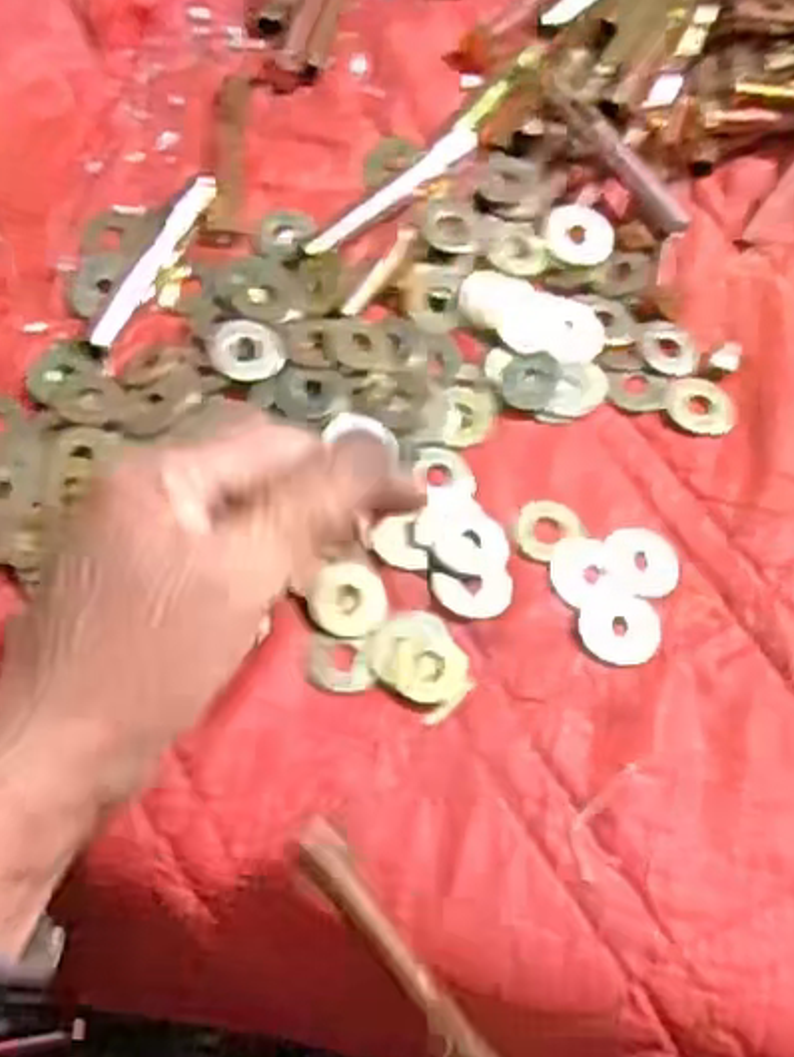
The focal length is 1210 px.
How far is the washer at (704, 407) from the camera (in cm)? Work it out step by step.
Opposite edges: (664, 407), (734, 407)
True span ≈ 2.6 cm
Span in pixels = 734 - 664 = 70 px
Distance = focal length * true span / span in pixels = 1210 * 2.6 / 70 = 44.9 cm
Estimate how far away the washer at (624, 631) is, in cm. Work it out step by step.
Opposite edges: (576, 631), (661, 632)
True span ≈ 2.9 cm
Span in pixels = sqrt((661 - 576)^2 + (632 - 631)^2) = 85 px
Distance = focal length * true span / span in pixels = 1210 * 2.9 / 85 = 41.3 cm
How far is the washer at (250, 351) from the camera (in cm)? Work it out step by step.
Opposite edges: (206, 350), (285, 350)
True span ≈ 2.9 cm
Span in pixels = 285 - 206 = 79 px
Distance = focal length * true span / span in pixels = 1210 * 2.9 / 79 = 44.4 cm
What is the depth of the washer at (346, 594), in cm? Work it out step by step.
Opposite edges: (304, 599), (388, 599)
True span ≈ 2.8 cm
Span in pixels = 388 - 304 = 84 px
Distance = focal length * true span / span in pixels = 1210 * 2.8 / 84 = 40.3 cm
